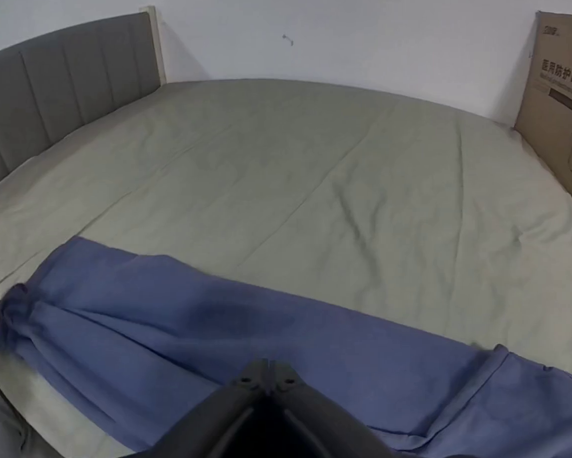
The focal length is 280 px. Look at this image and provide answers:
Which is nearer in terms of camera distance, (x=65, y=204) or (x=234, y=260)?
(x=234, y=260)

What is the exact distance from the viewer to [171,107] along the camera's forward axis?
0.782 m

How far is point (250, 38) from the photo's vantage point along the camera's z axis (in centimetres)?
96.8

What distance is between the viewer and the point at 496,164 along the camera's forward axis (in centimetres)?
54.9

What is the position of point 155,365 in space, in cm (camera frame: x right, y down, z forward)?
(-10.5, 11.1, 19.8)

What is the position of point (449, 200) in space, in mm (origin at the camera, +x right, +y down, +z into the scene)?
(266, -48, 417)

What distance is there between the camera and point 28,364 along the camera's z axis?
18.5 cm

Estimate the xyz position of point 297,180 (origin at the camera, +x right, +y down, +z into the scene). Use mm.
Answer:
(18, -75, 442)

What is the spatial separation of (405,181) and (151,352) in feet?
1.444

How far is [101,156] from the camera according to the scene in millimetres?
540

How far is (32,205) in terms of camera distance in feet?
1.334

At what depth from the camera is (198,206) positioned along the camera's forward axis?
1.275ft

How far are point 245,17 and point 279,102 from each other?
49.4 centimetres

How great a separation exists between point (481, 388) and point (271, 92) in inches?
36.56

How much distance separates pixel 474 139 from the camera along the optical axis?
25.82 inches

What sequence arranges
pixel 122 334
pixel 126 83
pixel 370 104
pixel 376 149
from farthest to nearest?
pixel 126 83
pixel 370 104
pixel 376 149
pixel 122 334

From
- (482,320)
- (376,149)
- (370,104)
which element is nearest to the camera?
(482,320)

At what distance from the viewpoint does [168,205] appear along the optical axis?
15.44 inches

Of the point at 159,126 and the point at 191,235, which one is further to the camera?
the point at 159,126

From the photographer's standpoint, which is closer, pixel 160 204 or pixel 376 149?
pixel 160 204

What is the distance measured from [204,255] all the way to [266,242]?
74mm

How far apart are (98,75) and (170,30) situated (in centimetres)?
43.1

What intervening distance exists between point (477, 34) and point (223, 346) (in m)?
1.189
